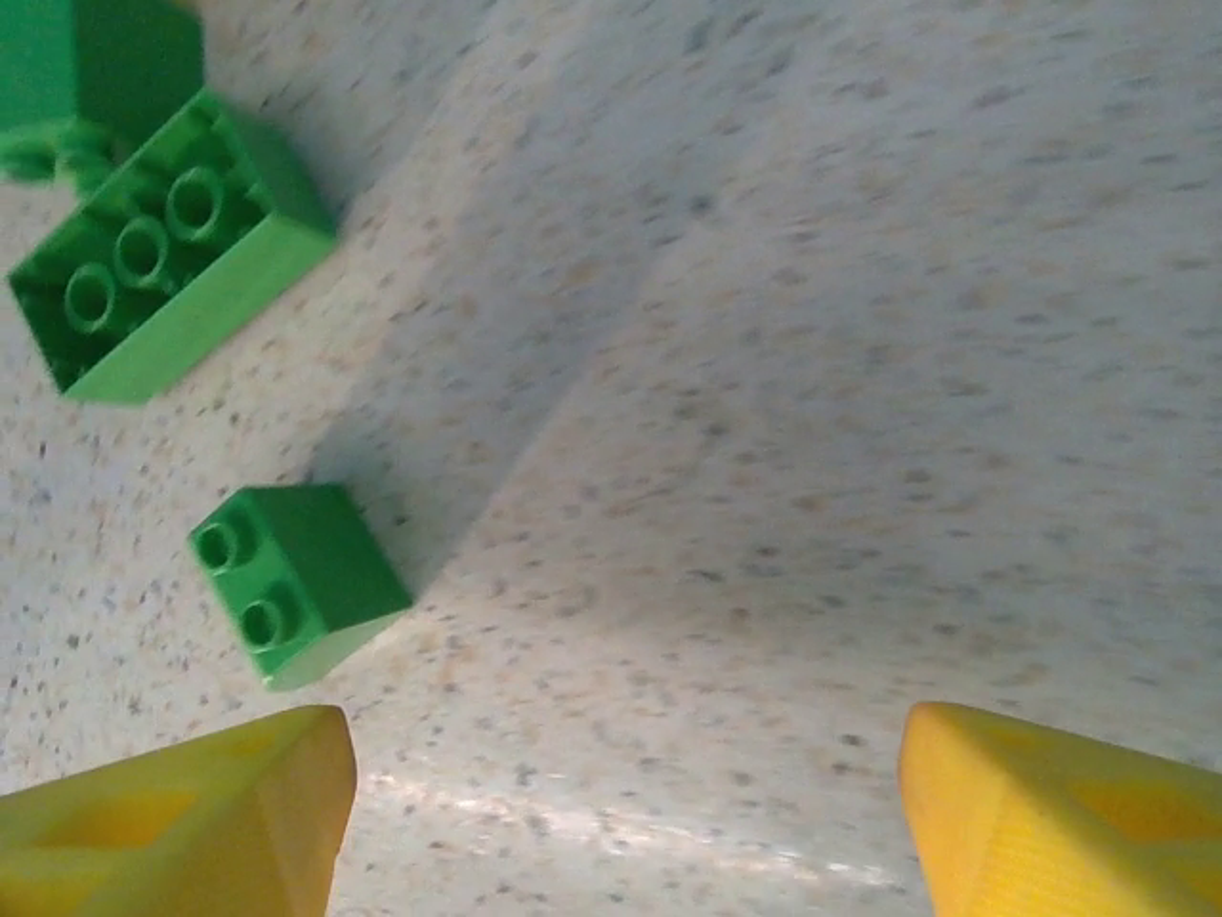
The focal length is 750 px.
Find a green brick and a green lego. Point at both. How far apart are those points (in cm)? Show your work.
Green brick: at (96, 71), depth: about 14.5 cm
Green lego: at (308, 583), depth: about 13.1 cm
Offset in the image plane: about 10.9 cm
Depth offset = 14.5 - 13.1 = 1.4 cm
Distance = sqrt(offset in the image plane^2 + depth offset^2) = sqrt(10.9^2 + 1.4^2) = 11.0 cm
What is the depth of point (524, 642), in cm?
14.9
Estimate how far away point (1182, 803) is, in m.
0.068
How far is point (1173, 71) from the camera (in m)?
0.117
